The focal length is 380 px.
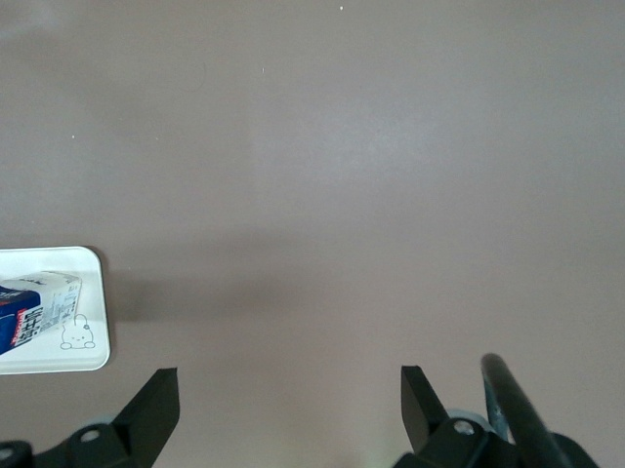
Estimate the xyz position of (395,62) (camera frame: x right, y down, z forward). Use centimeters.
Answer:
(12.9, -27.8, 60.5)

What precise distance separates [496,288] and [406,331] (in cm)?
17.6

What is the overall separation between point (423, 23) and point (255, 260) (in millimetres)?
472

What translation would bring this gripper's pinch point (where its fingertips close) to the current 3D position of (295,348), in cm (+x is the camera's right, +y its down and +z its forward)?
(-2.4, 14.1, 50.6)

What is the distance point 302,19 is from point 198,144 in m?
0.258

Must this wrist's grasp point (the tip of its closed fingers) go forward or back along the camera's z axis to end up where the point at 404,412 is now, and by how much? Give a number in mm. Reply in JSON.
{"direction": "back", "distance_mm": 21}

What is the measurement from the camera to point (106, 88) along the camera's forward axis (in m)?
0.601

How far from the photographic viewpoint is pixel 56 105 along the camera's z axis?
0.603 m

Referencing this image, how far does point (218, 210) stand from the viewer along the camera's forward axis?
63.2cm

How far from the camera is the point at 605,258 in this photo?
65.9 cm

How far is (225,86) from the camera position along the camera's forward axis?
0.604 m

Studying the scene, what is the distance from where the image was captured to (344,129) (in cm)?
61.8

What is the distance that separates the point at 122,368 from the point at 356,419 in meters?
0.433

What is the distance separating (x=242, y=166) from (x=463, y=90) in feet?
1.253

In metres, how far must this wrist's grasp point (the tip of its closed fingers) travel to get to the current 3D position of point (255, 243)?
0.488

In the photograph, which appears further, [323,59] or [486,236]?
[486,236]

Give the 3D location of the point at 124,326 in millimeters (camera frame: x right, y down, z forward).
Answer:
(-333, 159, 657)

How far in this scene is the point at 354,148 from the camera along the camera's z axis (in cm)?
62.3

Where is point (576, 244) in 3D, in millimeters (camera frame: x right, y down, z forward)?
(458, 15, 654)

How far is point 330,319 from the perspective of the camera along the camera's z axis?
664 mm

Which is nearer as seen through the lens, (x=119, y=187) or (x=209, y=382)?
(x=119, y=187)

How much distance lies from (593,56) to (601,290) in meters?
0.398

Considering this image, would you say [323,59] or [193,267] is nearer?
[323,59]

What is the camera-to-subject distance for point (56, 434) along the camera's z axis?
0.683 meters

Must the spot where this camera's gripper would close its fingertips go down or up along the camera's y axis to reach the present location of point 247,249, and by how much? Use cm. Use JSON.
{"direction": "up", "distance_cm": 3.7}
